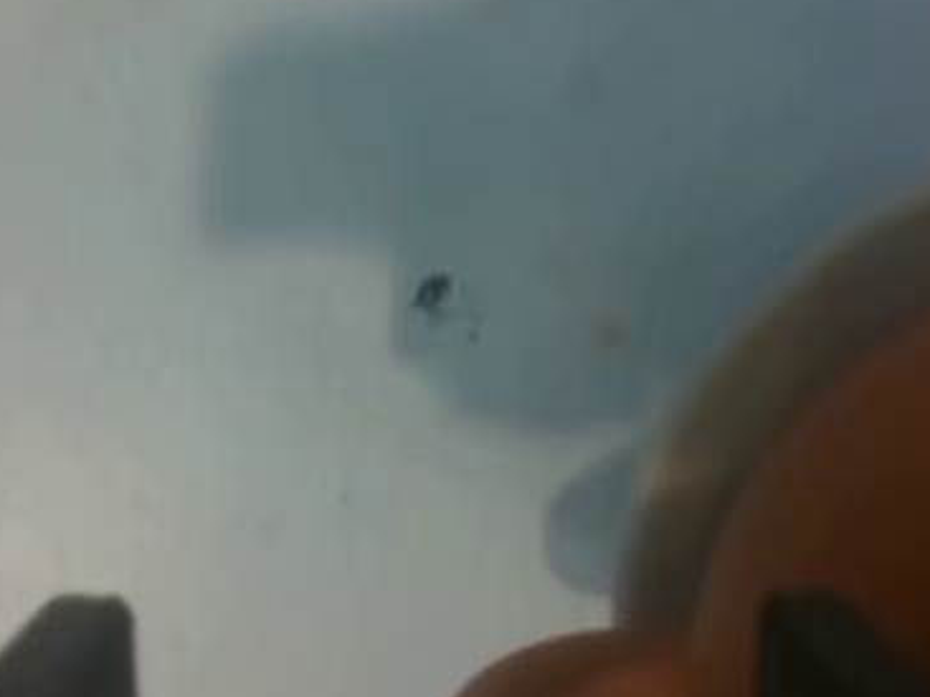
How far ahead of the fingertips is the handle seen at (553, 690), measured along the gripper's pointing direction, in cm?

4.5 cm

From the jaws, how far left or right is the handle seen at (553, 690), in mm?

17 mm to the right

